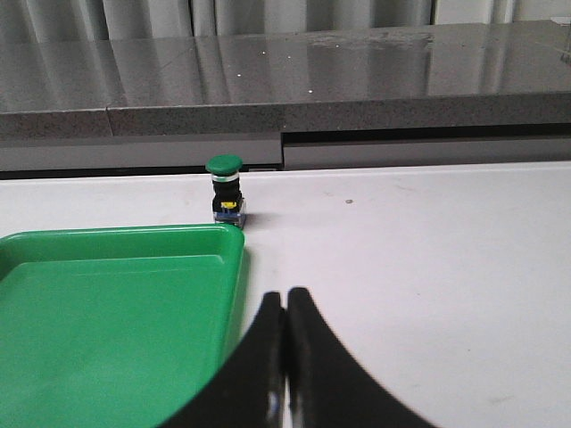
Q1. Could you work out how far sideways the hand must move to line up with the green tray at (108, 312)?
A1. 153 millimetres to the left

Q2. After going 500 millimetres forward, am I still short of the green tray at (108, 312)?
A2. No

